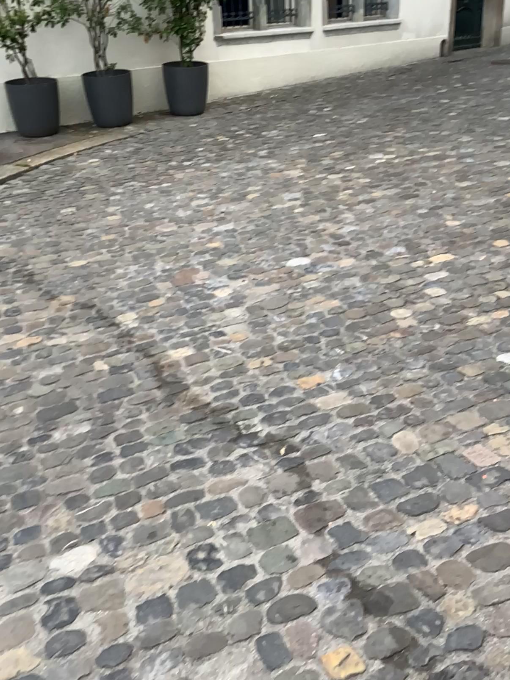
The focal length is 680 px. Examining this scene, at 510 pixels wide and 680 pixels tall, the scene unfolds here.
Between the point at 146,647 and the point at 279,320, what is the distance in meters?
1.72

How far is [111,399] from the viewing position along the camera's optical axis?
2.65m

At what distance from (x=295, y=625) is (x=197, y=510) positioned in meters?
0.50

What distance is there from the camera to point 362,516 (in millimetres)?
1970

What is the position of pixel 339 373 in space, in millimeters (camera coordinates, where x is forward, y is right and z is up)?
(2668, 334, -133)

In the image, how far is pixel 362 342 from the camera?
2874 mm

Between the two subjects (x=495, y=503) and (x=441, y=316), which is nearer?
(x=495, y=503)

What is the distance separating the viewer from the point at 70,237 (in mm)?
4406

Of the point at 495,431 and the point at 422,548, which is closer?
the point at 422,548

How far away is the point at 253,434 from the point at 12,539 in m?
0.83

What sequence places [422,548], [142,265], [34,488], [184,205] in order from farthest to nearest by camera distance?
[184,205], [142,265], [34,488], [422,548]

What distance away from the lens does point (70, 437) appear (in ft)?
8.04

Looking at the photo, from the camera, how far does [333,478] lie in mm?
2128

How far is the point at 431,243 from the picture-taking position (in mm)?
3792

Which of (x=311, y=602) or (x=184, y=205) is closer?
(x=311, y=602)

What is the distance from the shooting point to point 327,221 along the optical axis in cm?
426

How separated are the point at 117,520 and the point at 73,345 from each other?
1.23 meters

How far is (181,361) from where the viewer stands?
286 cm

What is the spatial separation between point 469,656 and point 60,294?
272cm

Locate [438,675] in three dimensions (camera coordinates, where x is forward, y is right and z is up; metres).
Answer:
(1.53, 0.41, -0.75)

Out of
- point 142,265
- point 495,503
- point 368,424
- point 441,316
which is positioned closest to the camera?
point 495,503

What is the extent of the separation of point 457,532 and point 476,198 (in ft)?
10.3

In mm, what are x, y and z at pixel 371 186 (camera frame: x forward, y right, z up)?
(4948, 858, 1129)
